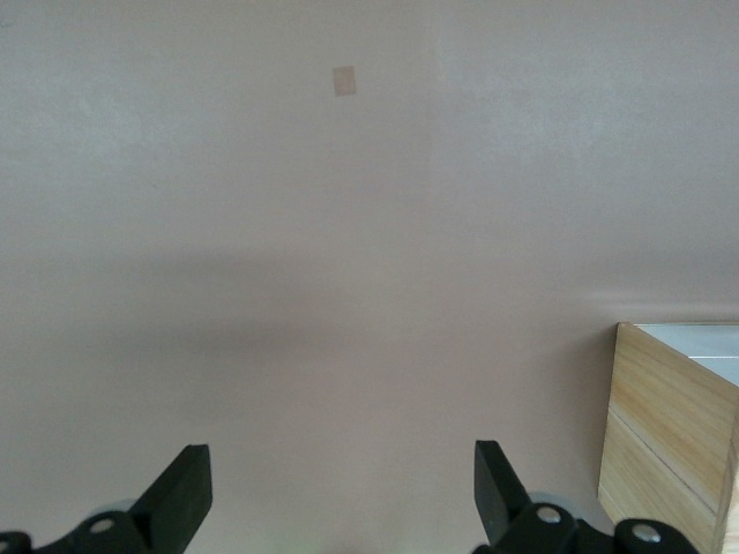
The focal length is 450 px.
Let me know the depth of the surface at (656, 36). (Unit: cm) The surface at (656, 36) sits about 47.7 centimeters away.
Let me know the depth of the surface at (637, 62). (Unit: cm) The surface at (637, 62) sits about 48.3 centimeters away.
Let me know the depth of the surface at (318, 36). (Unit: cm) The surface at (318, 36) sits about 48.6 centimeters away.
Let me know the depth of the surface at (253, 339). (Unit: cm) The surface at (253, 339) sits about 56.8 centimeters away.
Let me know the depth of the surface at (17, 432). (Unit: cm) The surface at (17, 432) sits about 60.7 centimeters away.
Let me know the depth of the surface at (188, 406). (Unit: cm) The surface at (188, 406) sits about 59.2 centimeters away.
